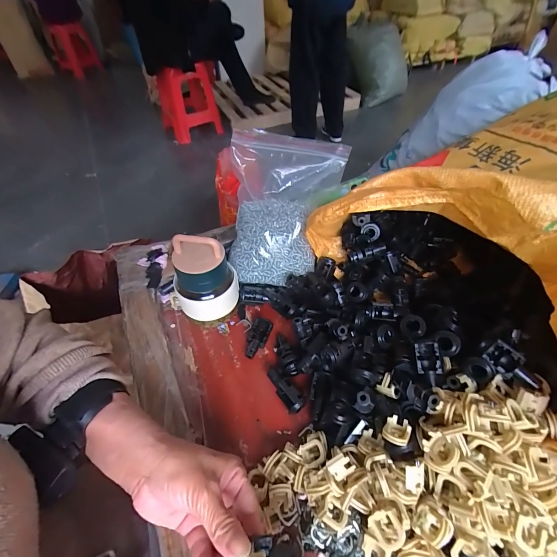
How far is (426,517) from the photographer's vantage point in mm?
234

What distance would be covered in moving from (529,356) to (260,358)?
283mm

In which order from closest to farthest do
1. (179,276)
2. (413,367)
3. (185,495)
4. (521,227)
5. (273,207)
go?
(185,495) → (521,227) → (413,367) → (179,276) → (273,207)

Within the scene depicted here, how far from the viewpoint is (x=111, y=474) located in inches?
9.51

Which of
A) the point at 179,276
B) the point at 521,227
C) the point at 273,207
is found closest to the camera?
the point at 521,227

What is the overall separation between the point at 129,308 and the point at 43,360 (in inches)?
5.86

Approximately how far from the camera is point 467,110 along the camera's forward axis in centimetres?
73.5

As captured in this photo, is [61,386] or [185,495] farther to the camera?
[61,386]

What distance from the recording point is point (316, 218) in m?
0.359

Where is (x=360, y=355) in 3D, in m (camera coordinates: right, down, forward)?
(0.090, 0.084, 0.325)

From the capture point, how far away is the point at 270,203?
16.77 inches

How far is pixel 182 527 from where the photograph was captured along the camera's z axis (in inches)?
9.35

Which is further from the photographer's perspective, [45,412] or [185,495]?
[45,412]

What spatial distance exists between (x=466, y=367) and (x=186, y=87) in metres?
2.863

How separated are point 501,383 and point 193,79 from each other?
2776 millimetres

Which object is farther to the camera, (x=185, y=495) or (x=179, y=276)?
(x=179, y=276)

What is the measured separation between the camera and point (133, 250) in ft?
1.548

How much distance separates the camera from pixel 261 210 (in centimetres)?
41.9

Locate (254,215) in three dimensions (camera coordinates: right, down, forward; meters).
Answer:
(-0.033, -0.089, 0.415)

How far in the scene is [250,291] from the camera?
428 millimetres

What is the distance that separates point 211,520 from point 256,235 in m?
0.294

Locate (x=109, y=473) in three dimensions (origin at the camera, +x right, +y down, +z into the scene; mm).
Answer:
(-140, 161, 243)

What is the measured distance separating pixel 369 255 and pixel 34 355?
39.2 centimetres
